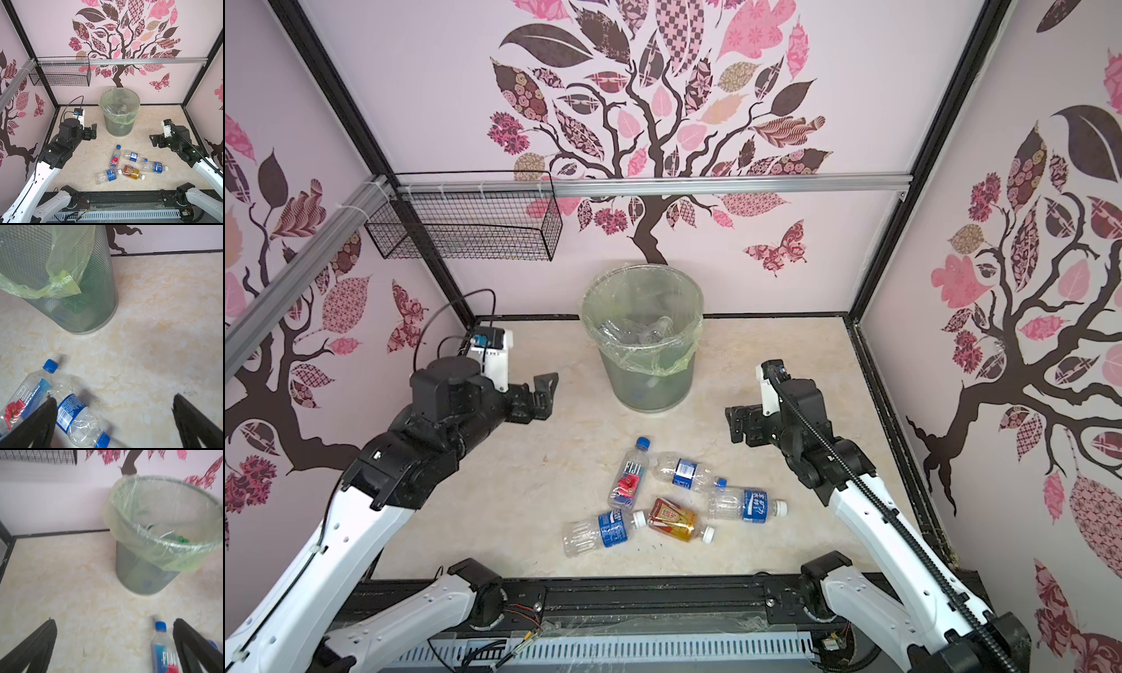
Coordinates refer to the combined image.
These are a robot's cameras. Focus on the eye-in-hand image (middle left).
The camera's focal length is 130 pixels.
fingertip-to-grey-green bin near (92, 302) distance (inches)	8.6
lateral correction for the Fiji bottle near (24, 398)	left
TCP approach offset of the Fiji bottle near (24, 398) (inches)	4.8
